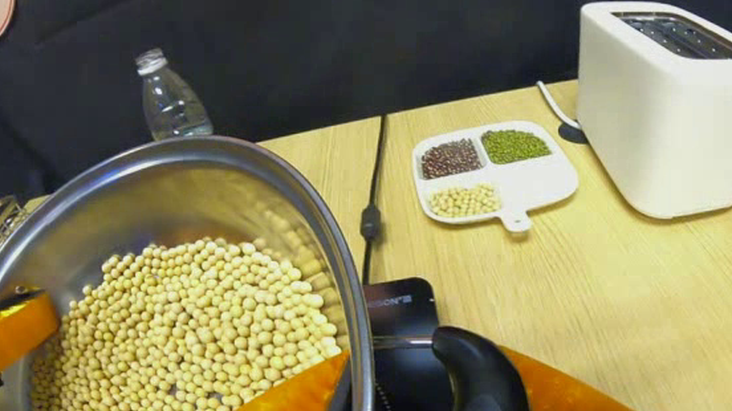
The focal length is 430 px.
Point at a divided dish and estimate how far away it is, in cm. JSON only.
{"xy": [489, 171], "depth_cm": 43.4}
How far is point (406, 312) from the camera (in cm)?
26.1
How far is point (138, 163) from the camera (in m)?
0.20
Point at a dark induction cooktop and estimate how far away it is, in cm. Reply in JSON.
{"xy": [402, 305], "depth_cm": 26.5}
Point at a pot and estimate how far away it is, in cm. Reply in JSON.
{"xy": [166, 212], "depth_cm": 21.4}
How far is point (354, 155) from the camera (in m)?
0.55
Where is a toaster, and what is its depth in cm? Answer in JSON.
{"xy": [675, 106], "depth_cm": 27.1}
